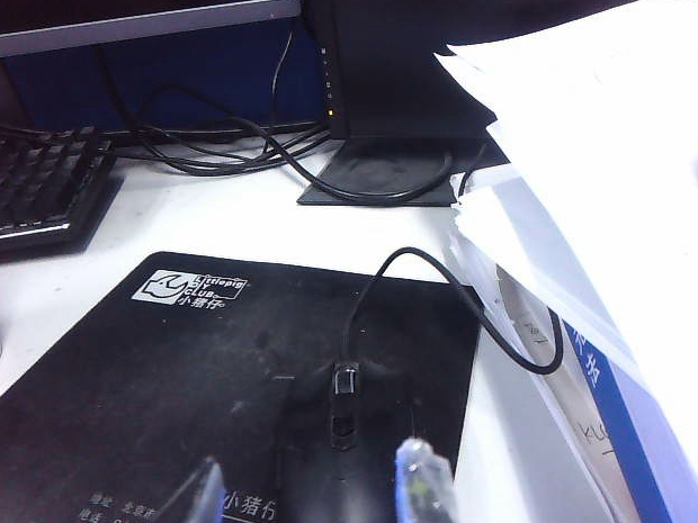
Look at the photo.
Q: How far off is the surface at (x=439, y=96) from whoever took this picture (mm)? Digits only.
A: 416
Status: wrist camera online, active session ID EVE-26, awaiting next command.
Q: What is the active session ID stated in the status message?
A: The active session ID is EVE-26.
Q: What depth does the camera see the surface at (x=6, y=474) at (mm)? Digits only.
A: 249
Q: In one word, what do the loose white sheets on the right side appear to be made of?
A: Paper
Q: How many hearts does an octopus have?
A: Three hearts
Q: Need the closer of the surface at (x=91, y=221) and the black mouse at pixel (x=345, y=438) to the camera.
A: black mouse at pixel (x=345, y=438)
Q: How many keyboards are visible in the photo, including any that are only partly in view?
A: There is one keyboard, partly visible at the left edge.
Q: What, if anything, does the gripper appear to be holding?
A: The gripper does not appear to be holding anything, as its fingers are apart.
